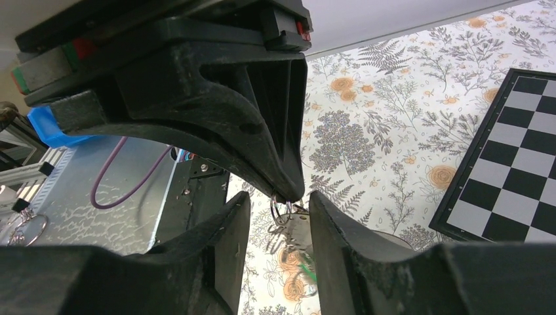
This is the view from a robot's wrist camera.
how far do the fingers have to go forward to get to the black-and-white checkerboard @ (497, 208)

roughly 0.085 m

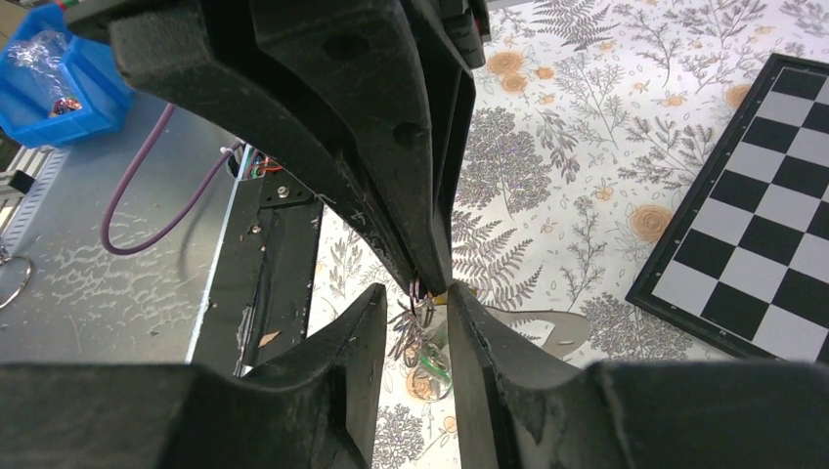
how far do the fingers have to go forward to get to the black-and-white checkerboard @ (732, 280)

roughly 0.103 m

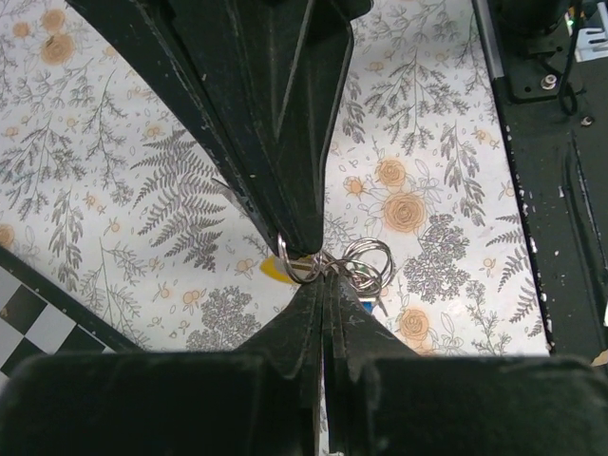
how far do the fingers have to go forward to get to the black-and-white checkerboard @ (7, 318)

roughly 0.099 m

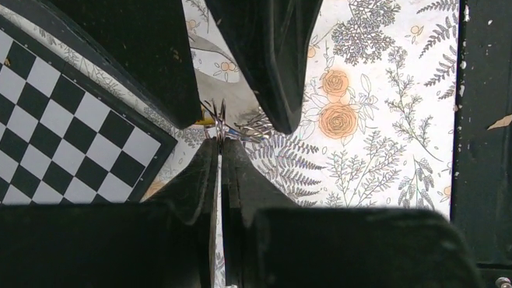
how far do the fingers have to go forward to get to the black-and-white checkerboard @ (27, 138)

roughly 0.155 m

